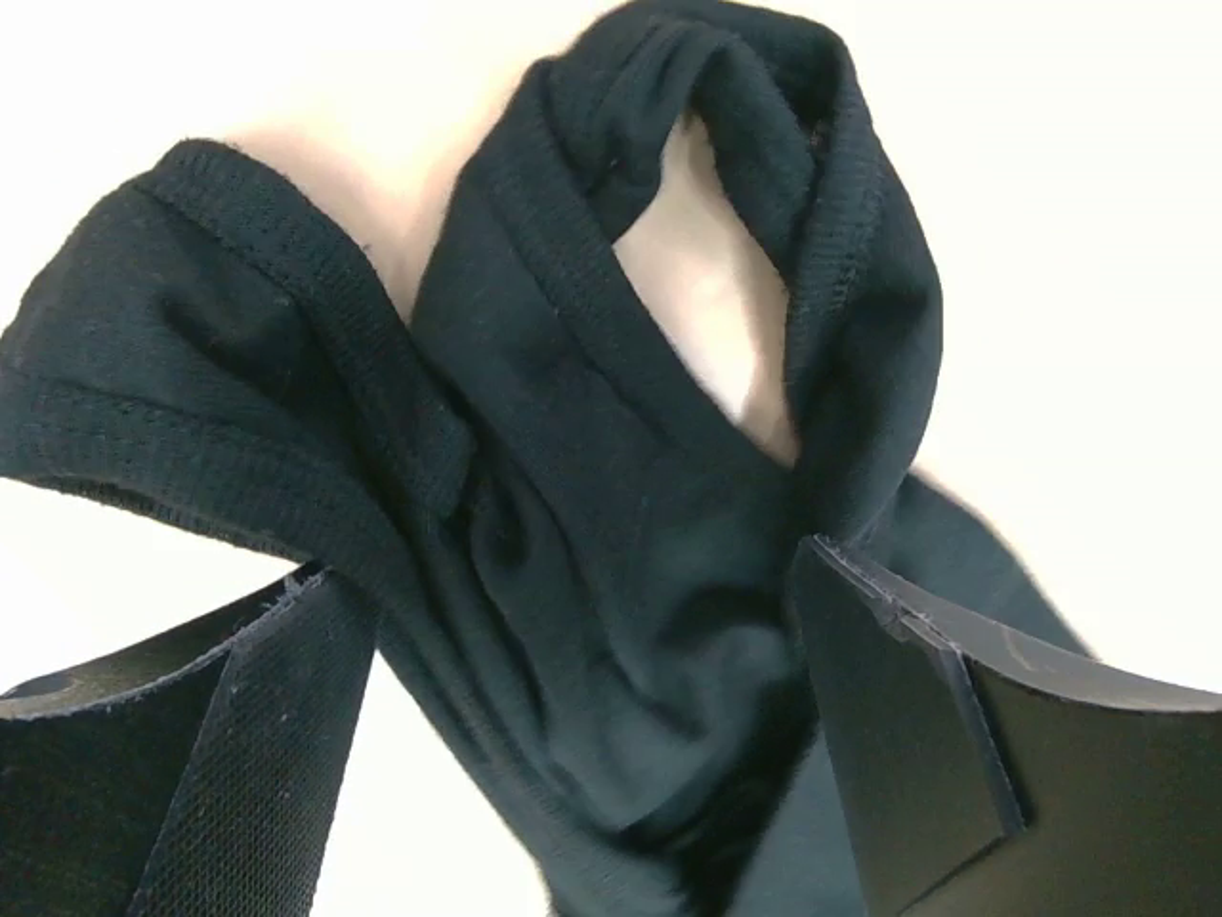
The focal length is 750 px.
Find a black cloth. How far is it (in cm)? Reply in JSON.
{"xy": [562, 539], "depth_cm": 15.5}
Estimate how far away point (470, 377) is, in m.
0.141
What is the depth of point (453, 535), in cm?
15.0
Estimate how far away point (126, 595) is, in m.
0.148
